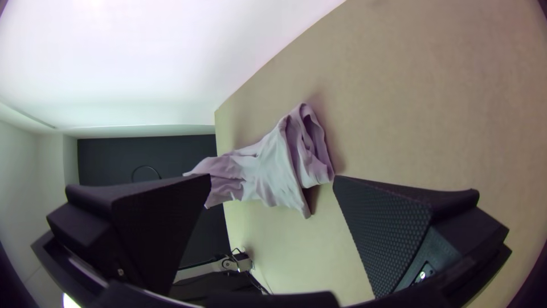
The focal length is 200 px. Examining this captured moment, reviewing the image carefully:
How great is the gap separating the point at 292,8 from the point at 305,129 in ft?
0.749

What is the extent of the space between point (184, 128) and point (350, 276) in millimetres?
1413

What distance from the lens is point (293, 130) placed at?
0.347 metres

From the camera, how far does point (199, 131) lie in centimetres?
164.3

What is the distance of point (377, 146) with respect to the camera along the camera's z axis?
236mm

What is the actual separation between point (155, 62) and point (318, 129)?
1.465 feet

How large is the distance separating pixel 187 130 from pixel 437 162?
1625 millimetres

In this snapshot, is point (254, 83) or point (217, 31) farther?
point (254, 83)

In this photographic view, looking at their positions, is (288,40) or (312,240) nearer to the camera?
(312,240)

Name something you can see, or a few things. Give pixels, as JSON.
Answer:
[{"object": "t-shirt", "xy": [274, 165]}]

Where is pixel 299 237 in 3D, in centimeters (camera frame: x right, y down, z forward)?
(6.0, 24.0, 38.8)

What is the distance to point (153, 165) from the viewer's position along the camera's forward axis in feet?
5.244

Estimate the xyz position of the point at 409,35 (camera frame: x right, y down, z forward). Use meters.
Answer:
(0.170, -0.118, 0.178)

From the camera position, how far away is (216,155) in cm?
191.5

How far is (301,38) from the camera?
363mm

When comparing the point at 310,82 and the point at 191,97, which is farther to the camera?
the point at 191,97

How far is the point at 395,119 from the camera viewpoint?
0.211 meters

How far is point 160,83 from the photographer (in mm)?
572
